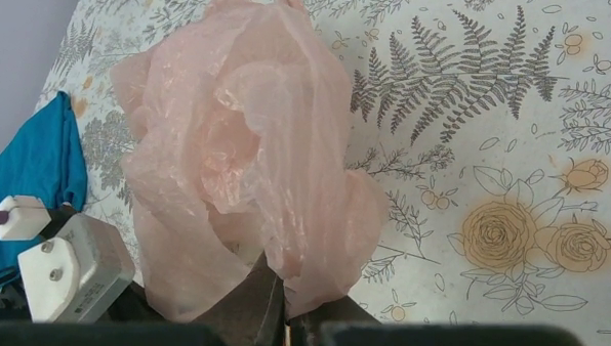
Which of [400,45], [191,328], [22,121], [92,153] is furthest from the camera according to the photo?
[22,121]

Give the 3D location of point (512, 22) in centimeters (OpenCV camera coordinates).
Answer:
(13.3, -9.8, 29.3)

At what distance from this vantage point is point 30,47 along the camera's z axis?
2.384ft

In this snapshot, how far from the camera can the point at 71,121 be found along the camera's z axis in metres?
0.607

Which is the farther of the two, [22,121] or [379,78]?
[22,121]

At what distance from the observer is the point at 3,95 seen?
0.710m

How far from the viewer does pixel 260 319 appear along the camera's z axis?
77 millimetres

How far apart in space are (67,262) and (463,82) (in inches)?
10.19

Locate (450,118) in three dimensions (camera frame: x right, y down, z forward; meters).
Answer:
(0.096, -0.036, 0.298)

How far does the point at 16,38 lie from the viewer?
70.9 centimetres

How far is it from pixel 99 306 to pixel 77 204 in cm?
36.7

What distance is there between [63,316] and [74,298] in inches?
0.42

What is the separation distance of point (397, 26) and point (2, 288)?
0.594m

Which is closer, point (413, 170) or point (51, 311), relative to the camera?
point (51, 311)

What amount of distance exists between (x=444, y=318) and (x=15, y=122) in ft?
2.490

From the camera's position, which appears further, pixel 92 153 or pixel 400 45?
pixel 92 153

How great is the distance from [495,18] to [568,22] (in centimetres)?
4.4

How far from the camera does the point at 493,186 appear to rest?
0.269 metres

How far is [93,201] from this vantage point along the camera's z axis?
0.524m

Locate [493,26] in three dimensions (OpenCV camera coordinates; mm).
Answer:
(124, -97, 300)

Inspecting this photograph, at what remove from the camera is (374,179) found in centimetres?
31.7

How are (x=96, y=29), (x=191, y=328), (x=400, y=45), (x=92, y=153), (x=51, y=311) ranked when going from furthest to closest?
(x=96, y=29) → (x=92, y=153) → (x=400, y=45) → (x=51, y=311) → (x=191, y=328)

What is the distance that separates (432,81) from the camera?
31.3 cm
